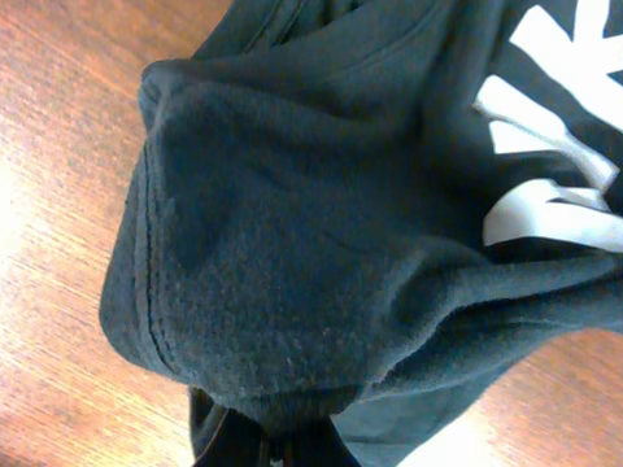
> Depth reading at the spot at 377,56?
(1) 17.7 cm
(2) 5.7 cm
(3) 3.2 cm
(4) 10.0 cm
(1) 17.7 cm
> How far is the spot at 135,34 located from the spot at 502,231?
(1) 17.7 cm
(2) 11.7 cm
(1) 17.7 cm
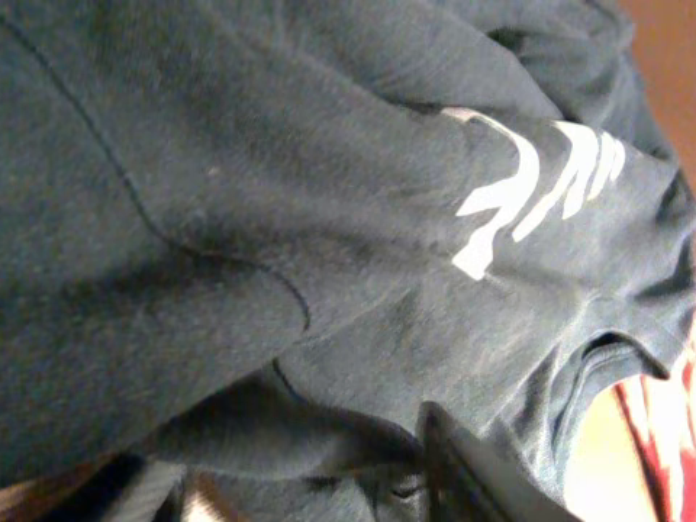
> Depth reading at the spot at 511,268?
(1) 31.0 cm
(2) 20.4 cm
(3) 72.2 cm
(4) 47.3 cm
(2) 20.4 cm
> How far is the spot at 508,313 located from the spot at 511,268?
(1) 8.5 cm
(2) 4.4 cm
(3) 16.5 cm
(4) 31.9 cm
(2) 4.4 cm
